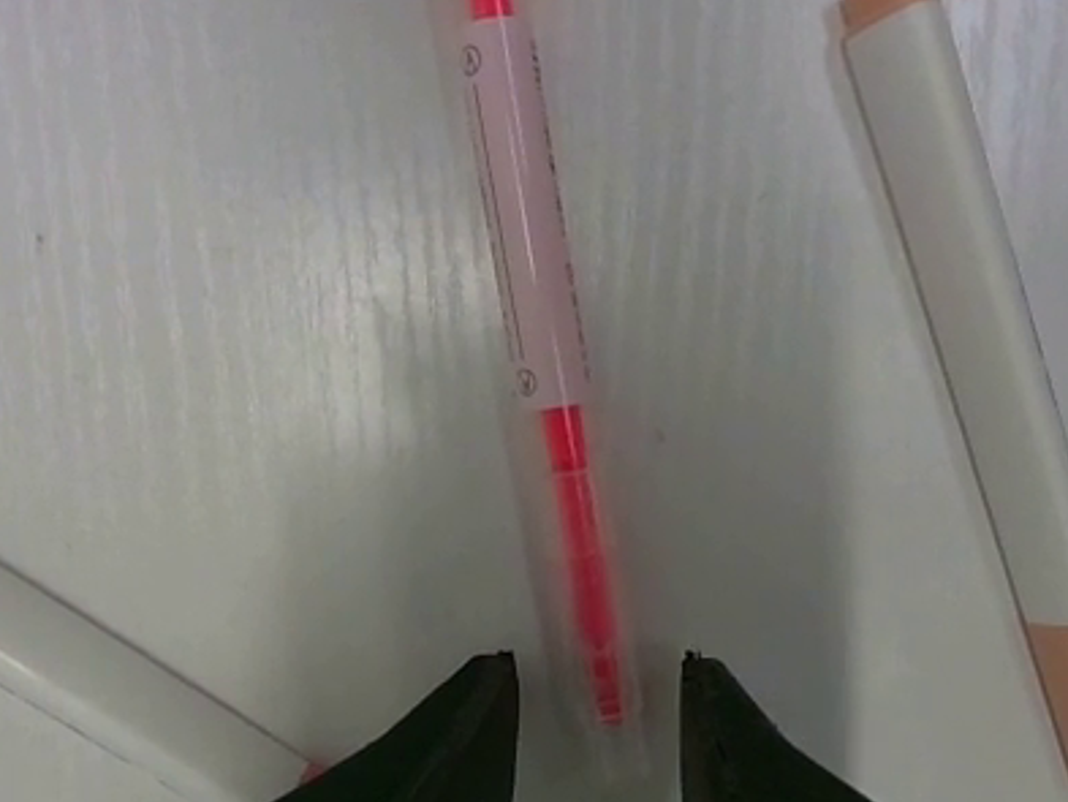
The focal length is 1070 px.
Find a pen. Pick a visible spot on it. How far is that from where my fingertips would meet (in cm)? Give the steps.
Where the fingertips would meet: pixel (589, 680), depth: about 14.9 cm
Pen: pixel (903, 55), depth: about 13.8 cm
Ahead = object depth - fingertip depth = 13.8 - 14.9 = -1.1 cm
Right of the fingertips: about 4.1 cm
Down from the fingertips: about -8.3 cm
Straight-line distance = sqrt(ahead^2 + right^2 + down^2) = sqrt((-1.1)^2 + 4.1^2 + (-8.3)^2) = 9.3 cm
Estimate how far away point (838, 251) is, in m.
0.146
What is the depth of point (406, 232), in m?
0.140
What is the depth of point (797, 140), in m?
0.143
